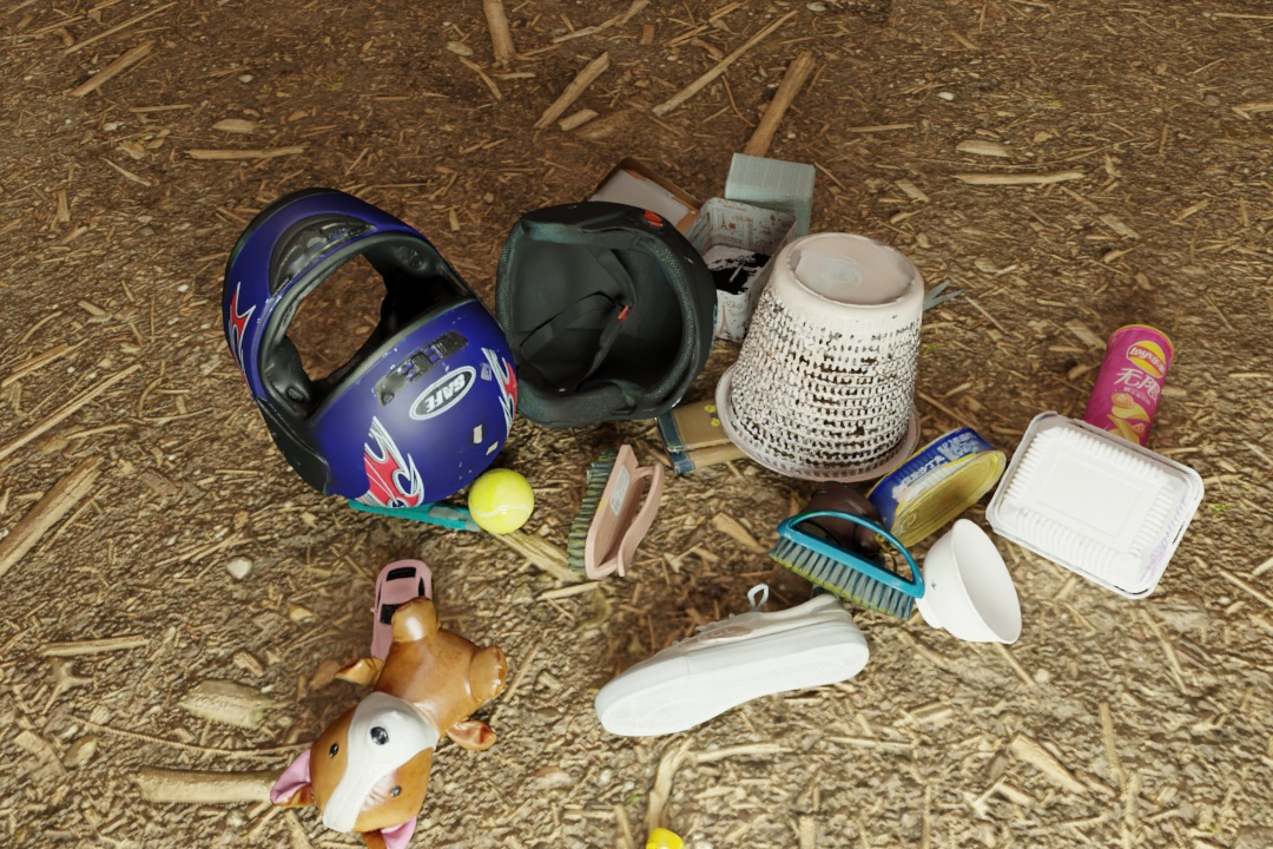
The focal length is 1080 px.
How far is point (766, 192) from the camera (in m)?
1.383
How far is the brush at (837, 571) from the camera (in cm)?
97.3
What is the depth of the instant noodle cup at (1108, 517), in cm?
103.2
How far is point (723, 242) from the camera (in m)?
1.296
